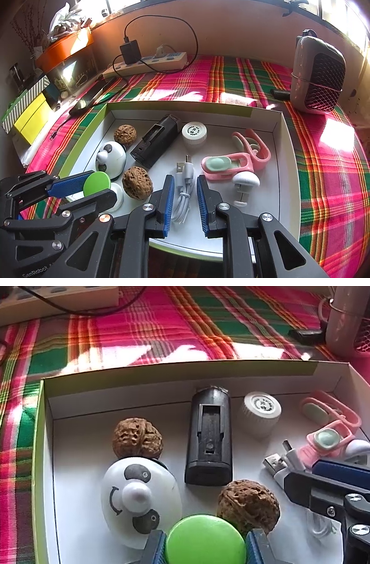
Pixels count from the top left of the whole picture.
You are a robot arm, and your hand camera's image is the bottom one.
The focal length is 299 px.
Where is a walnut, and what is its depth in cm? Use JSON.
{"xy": [248, 504], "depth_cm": 13.7}
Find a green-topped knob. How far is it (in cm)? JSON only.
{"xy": [206, 552], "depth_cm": 11.3}
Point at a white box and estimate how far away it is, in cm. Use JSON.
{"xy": [186, 375], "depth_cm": 19.2}
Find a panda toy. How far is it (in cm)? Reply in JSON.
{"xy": [141, 501], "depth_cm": 13.3}
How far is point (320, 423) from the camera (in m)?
0.219
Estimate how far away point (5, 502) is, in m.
0.141
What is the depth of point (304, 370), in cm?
22.1
